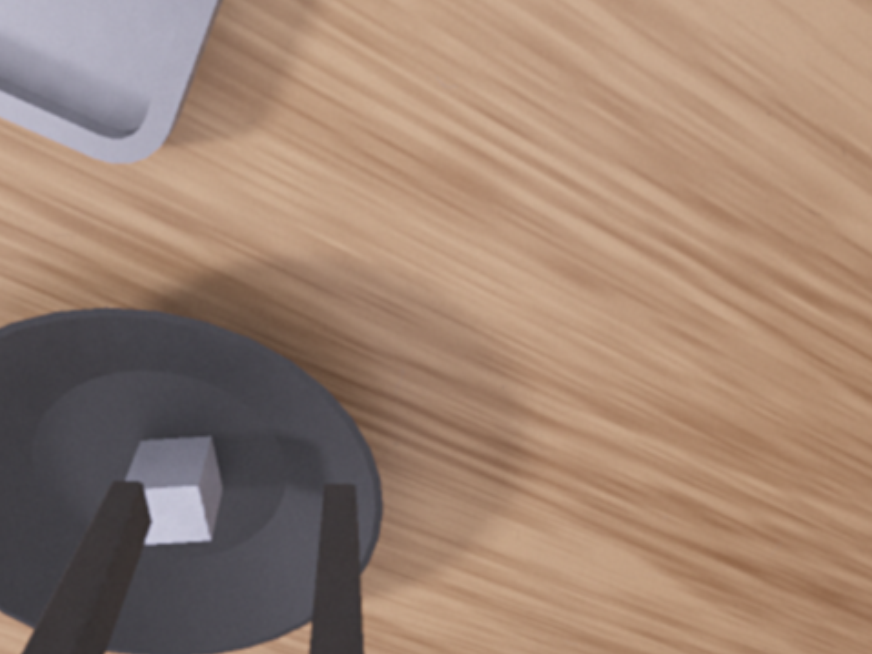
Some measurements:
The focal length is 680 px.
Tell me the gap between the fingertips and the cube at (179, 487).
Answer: The fingertips are 14.0 cm from the cube at (179, 487).
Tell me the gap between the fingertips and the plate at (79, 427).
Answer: The fingertips are 17.3 cm from the plate at (79, 427).
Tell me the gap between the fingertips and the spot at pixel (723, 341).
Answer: The fingertips are 20.9 cm from the spot at pixel (723, 341).
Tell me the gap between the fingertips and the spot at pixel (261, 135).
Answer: The fingertips are 13.1 cm from the spot at pixel (261, 135).
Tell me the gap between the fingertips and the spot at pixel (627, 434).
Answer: The fingertips are 20.6 cm from the spot at pixel (627, 434).
